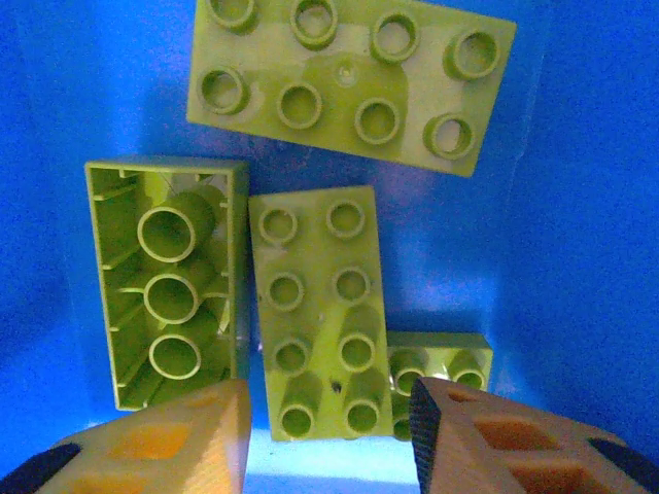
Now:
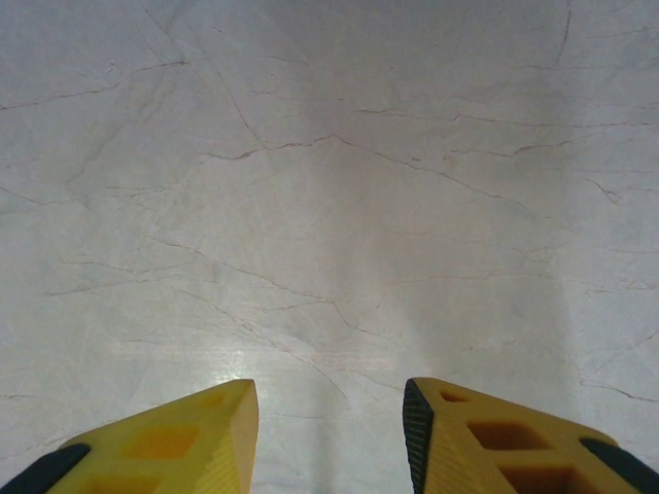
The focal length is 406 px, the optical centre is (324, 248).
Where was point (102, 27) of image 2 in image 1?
out of view
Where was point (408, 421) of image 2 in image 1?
on the gripper
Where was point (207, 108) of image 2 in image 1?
out of view
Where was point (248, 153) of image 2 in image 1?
out of view
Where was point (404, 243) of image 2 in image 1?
out of view
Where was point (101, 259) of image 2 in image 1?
out of view
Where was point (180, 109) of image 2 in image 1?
out of view
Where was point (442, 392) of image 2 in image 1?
on the gripper
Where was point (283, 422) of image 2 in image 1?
out of view
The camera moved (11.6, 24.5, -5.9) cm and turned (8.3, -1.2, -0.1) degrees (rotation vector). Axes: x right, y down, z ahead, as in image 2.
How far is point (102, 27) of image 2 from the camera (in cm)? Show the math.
Same point in image 1: out of view, so can't triangulate
Estimated depth ≈ 19.7 cm
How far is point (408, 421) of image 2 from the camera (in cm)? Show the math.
Same point in image 1: it moves with the camera, so can't triangulate
Estimated depth ≈ 9.0 cm
